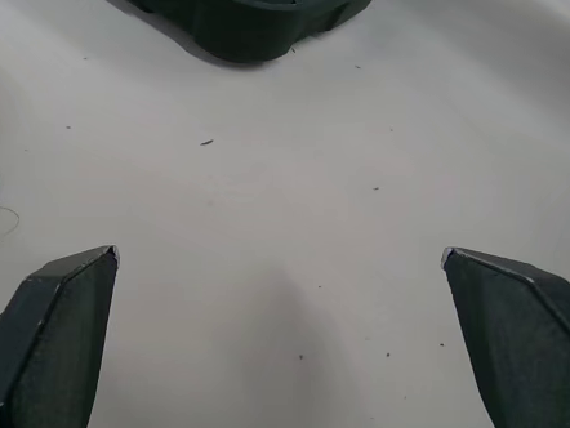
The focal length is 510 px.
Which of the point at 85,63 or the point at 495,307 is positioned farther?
the point at 85,63

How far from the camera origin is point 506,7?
1.019ft

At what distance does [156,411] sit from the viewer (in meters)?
0.11

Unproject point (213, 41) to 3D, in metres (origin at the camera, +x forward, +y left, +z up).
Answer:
(0.189, 0.027, 0.064)

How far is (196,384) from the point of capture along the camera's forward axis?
0.12 metres

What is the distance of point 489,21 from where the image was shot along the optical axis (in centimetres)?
29.3

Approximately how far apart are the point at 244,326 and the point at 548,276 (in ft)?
0.25

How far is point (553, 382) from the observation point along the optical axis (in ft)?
0.23

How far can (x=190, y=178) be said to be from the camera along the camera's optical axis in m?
0.16

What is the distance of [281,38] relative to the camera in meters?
0.20

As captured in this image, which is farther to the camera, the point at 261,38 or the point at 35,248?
the point at 261,38

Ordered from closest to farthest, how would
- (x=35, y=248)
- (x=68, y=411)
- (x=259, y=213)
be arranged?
(x=68, y=411) → (x=35, y=248) → (x=259, y=213)

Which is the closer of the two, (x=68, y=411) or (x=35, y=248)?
(x=68, y=411)

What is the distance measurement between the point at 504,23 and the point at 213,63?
189 millimetres

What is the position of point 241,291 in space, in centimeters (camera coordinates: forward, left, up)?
(14.0, 1.2, -2.2)

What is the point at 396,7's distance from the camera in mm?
268

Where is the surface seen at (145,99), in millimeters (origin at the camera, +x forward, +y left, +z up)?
(170, 47, 38)

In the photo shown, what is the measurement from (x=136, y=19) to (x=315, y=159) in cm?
8.6

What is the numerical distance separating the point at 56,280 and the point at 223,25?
13.6cm

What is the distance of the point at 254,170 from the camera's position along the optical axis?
0.17 metres

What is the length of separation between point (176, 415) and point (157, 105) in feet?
0.34

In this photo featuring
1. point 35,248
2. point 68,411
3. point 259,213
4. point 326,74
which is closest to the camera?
point 68,411
